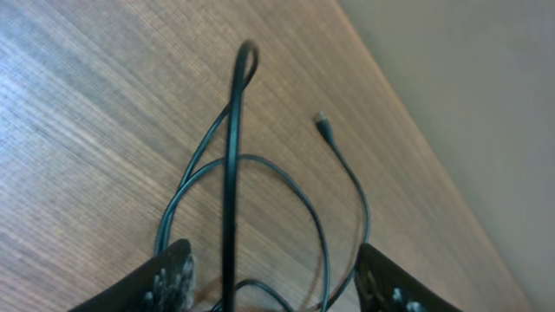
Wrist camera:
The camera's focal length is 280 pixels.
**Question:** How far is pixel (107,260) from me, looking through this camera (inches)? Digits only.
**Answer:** 5.7

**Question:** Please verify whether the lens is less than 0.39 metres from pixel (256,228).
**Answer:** yes

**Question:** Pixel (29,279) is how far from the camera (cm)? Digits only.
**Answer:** 12.6

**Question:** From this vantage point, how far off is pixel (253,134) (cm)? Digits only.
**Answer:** 21.1

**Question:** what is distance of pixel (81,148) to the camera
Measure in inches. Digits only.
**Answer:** 5.7

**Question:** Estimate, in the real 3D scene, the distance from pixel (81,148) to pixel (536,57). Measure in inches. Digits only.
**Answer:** 14.7

